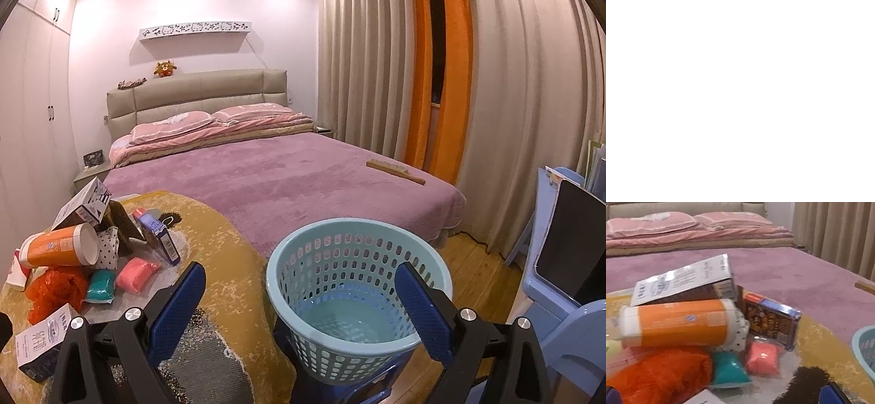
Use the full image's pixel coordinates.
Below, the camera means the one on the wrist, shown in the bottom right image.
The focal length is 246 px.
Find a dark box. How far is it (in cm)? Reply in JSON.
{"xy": [773, 319], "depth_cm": 34.1}
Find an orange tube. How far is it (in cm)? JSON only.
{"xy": [678, 323], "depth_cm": 23.2}
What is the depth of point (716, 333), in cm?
24.7
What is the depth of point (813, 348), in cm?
35.5
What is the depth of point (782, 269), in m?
1.408
